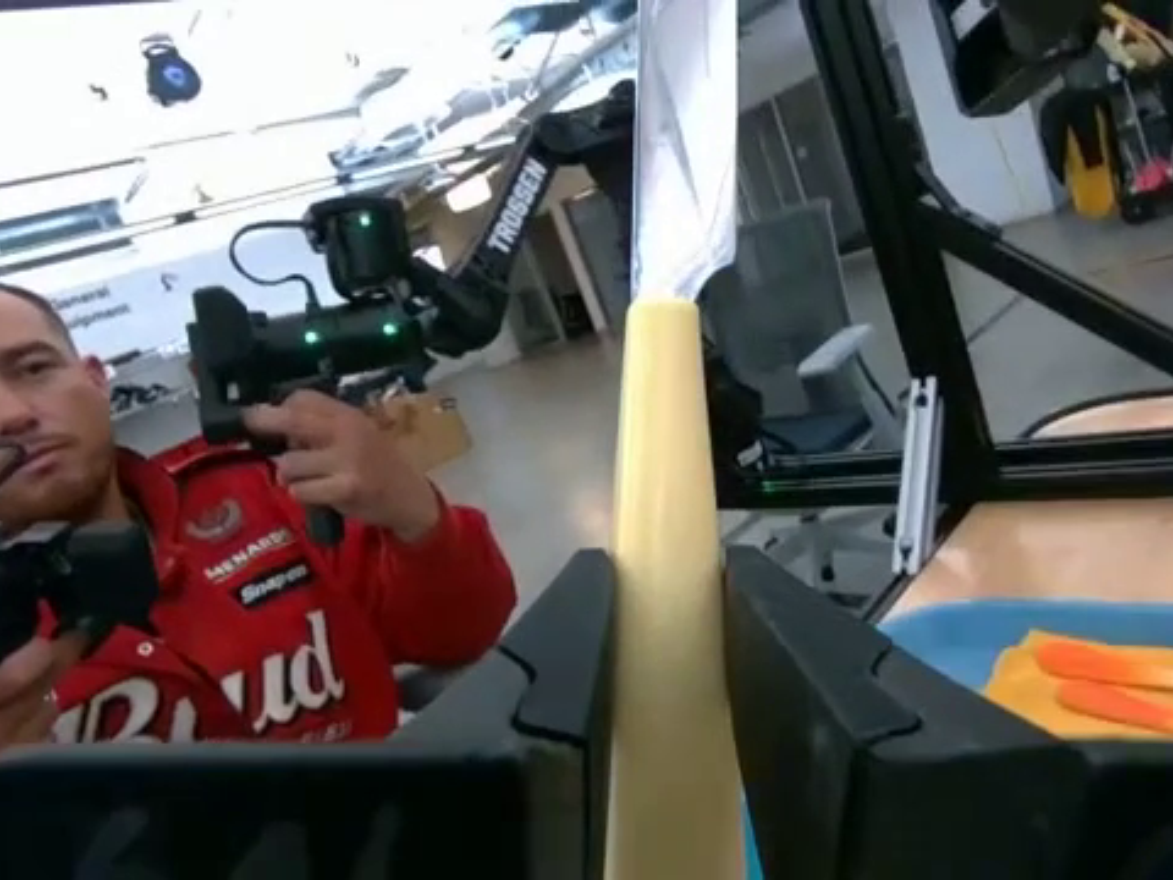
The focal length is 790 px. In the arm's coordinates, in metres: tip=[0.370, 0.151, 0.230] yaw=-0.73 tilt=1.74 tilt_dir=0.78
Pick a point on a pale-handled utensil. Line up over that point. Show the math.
Pale-handled utensil: pixel (668, 563)
Where the gripper would land: (658, 581)
Offset right in the picture ≈ 0.002 m
Offset up in the picture ≈ -0.009 m (as if seen from straight overhead; perspective puts the point's pixel above the landing spot)
Picture right, in the arm's axes = (cos(yaw), sin(yaw)) = (cos(-0.73), sin(-0.73)) = (0.745, -0.667)
Picture up, in the arm's axes = (-sin(yaw), cos(yaw)) = (0.667, 0.745)
Move = offset right × picture right + offset up × picture up = 0.002 × (0.745, -0.667) + (-0.009) × (0.667, 0.745) = (-0.005, -0.008) m
Goal = tip + move = (0.370, 0.151) + (-0.005, -0.008) = (0.365, 0.143) m
Distance to move = √((-0.005)² + (-0.008)²) = 0.009 m
Lined up before the move (within 0.02 m)? 0.009 < 0.02, so yes
